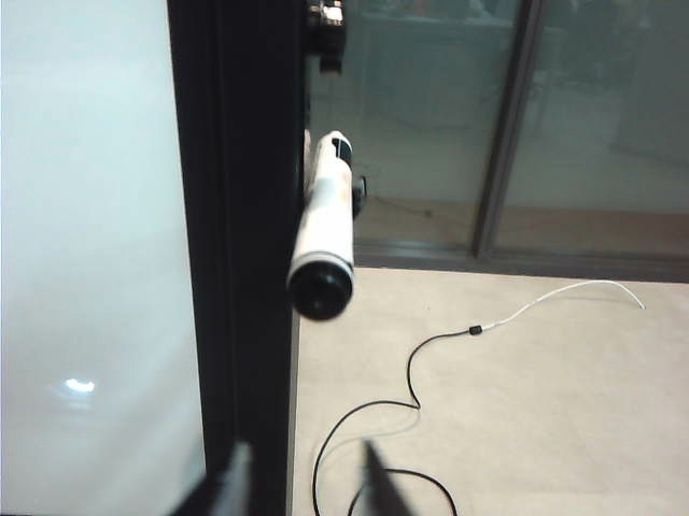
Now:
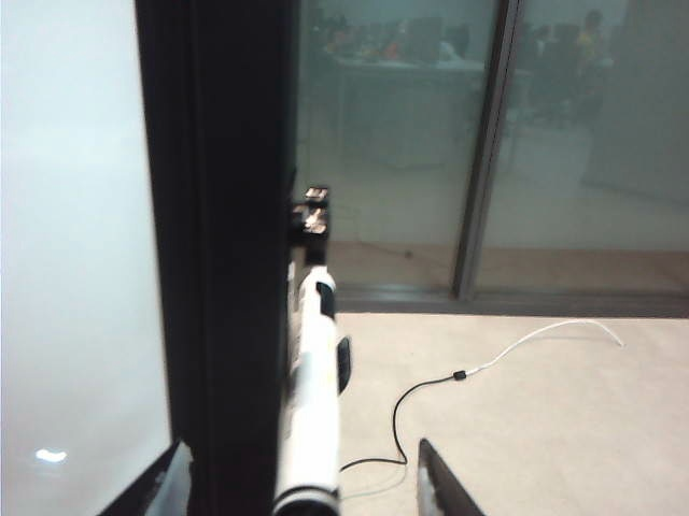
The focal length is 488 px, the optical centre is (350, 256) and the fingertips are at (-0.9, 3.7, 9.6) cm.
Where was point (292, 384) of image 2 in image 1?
[308, 200]
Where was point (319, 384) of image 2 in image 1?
[334, 197]
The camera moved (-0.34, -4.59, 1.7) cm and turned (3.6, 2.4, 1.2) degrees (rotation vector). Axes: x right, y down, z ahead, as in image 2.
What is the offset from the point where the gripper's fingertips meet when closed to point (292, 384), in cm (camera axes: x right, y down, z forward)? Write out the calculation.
In image 1: (308, 200)
Lens distortion: small
Without the rotation = (308, 200) rotated by (-3.6, -2.4, -1.2) degrees = (287, 232)
Parallax in y = 232 - 384 = -152 px
Pixels from centre = 232 - 256 = -24 px
Depth = (focal length * move down - pixels from centre * move ahead) / parallax = (488 * (-4.59) - (-24) * 1.7) / (-152) = (-2239.92 - (-40.8)) / (-152) = -2199.12 / (-152) = 14.5 cm
Right of the camera = (x - centre x) * depth / focal length = (292 - 350) * 14.5 / 488 = -1.7 cm
Down from the camera = (y - centre y) * depth / focal length = (384 - 256) * 14.5 / 488 = 3.8 cm
From the fingertips = (right, down, depth) - fingertips = (-1.7, 3.8, 14.5) - (-0.9, 3.7, 9.6) = (-0.8, 0.1, 4.9) cm
If I closed now, would that point be between the fingertips? no
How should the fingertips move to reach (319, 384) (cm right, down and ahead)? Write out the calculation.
In image 1: (334, 197)
Lens distortion: small
Without the rotation = (334, 197) rotated by (-3.6, -2.4, -1.2) degrees = (313, 228)
Parallax in y = 228 - 384 = -156 px
Pixels from centre = 228 - 256 = -28 px
Depth = (focal length * move down - pixels from centre * move ahead) / parallax = (488 * (-4.59) - (-28) * 1.7) / (-156) = (-2239.92 - (-47.6)) / (-156) = -2192.32 / (-156) = 14.1 cm
Right of the camera = (x - centre x) * depth / focal length = (319 - 350) * 14.1 / 488 = -0.9 cm
Down from the camera = (y - centre y) * depth / focal length = (384 - 256) * 14.1 / 488 = 3.7 cm
From the fingertips = (right, down, depth) - fingertips = (-0.9, 3.7, 14.1) - (-0.9, 3.7, 9.6) = (0.0, 0.0, 4.5) cm
If I closed now, would that point be between the fingertips? no
